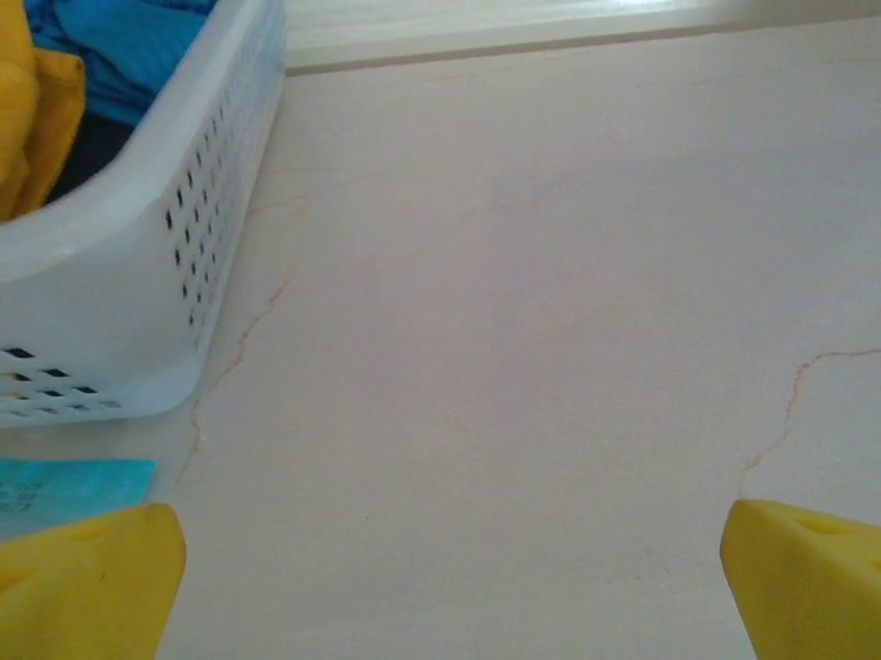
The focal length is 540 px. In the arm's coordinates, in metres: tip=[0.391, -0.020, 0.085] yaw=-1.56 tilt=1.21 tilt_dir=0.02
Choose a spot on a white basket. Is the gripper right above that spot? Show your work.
White basket: pixel (153, 289)
Spot straight below the gripper: (462, 639)
Offset right in the image ≈ -0.075 m
Offset up in the image ≈ 0.064 m
Image right, in the arm's axes = (cos(yaw), sin(yaw)) = (cos(-1.56), sin(-1.56)) = (0.011, -1.000)
Image up, in the arm's axes = (-sin(yaw), cos(yaw)) = (1.000, 0.011)
Move = offset right × image right + offset up × image up = -0.075 × (0.011, -1.000) + 0.064 × (1.000, 0.011) = (0.063, 0.076) m
Goal = tip + move = (0.391, -0.020) + (0.063, 0.076) = (0.454, 0.056) m
Length of the move = √(0.063² + 0.076²) = 0.099 m
Lined up (within 0.02 m)? 0.099 ≥ 0.02, so no
